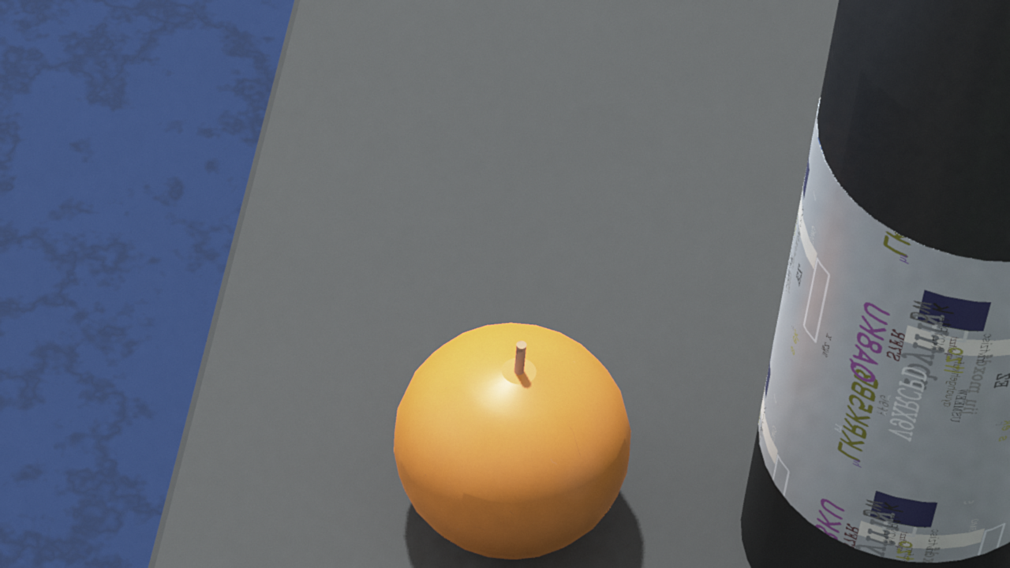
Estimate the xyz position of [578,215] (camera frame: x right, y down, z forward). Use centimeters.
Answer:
(2.1, -1.9, 87.6)

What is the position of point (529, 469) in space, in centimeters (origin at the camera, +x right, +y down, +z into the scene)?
(0.6, 4.6, 75.6)

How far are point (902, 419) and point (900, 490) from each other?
0.084ft

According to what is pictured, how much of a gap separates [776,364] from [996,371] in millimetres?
68

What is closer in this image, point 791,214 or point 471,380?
point 471,380

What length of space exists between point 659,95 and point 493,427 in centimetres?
18.5

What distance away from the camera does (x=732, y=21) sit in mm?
933

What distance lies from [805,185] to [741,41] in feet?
0.73

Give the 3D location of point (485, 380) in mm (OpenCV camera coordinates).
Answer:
(-5, 24, 763)

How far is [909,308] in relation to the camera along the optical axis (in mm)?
687

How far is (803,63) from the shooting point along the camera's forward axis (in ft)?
3.03

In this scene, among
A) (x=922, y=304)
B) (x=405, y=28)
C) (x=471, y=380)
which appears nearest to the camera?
(x=922, y=304)

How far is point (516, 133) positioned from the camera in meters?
0.90

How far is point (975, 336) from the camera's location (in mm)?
688

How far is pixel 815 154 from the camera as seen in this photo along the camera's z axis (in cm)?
69.5

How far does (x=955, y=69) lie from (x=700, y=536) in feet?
0.66

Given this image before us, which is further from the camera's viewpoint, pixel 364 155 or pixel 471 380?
pixel 364 155

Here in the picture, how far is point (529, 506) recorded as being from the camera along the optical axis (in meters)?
0.76

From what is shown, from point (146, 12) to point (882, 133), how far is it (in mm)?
1190

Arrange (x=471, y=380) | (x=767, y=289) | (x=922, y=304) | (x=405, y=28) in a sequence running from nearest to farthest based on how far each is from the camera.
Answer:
(x=922, y=304) → (x=471, y=380) → (x=767, y=289) → (x=405, y=28)

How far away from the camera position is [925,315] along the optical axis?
2.253ft

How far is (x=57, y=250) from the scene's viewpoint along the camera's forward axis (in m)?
1.68

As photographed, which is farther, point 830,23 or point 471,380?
point 830,23
